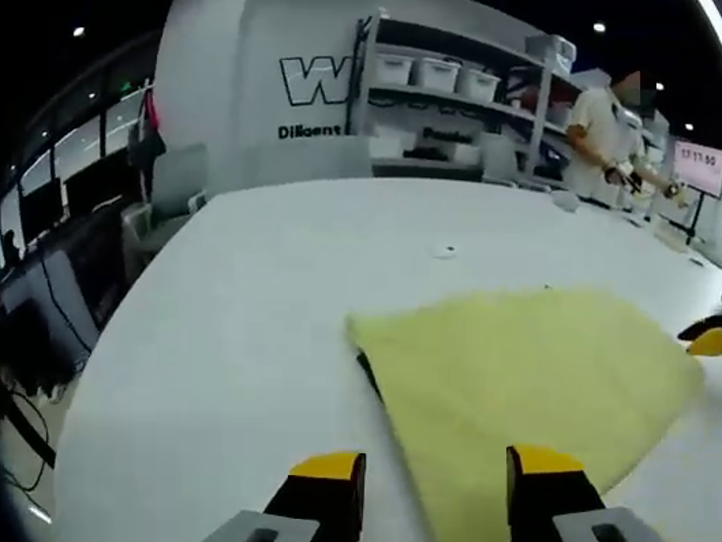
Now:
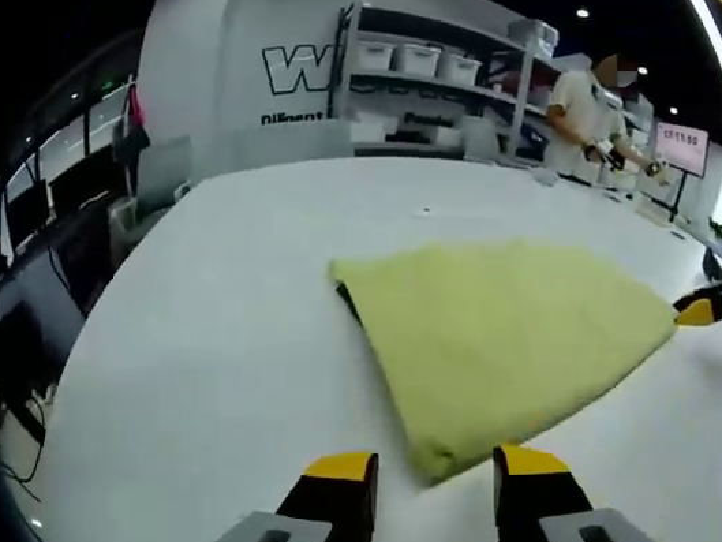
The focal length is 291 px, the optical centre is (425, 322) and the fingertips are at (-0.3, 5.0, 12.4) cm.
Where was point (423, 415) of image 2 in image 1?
[448, 508]
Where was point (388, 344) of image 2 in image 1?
[409, 421]
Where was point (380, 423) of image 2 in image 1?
[403, 511]
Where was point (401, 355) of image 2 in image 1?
[423, 433]
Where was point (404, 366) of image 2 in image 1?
[426, 446]
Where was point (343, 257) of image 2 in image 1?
[362, 311]
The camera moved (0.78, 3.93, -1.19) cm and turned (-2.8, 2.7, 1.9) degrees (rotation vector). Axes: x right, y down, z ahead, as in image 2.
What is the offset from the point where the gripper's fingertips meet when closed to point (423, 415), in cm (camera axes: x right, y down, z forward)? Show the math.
Match in image 1: (448, 508)
Lens distortion: too large to triangulate
Estimated depth ≈ 14.8 cm
Right of the camera ≈ -0.1 cm
Down from the camera ≈ 4.9 cm
Offset = (right, down, depth) - fingertips = (-0.1, 4.9, 14.8) - (-0.3, 5.0, 12.4) = (0.2, -0.1, 2.4) cm
Would closing now pinch that exact spot? no
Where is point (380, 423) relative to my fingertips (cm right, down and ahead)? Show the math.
Match in image 1: (403, 511)
Lens distortion: too large to triangulate
Estimated depth ≈ 14.6 cm
Right of the camera ≈ -2.4 cm
Down from the camera ≈ 5.4 cm
Offset = (right, down, depth) - fingertips = (-2.4, 5.4, 14.6) - (-0.3, 5.0, 12.4) = (-2.1, 0.4, 2.2) cm
Would closing now pinch that exact spot? no
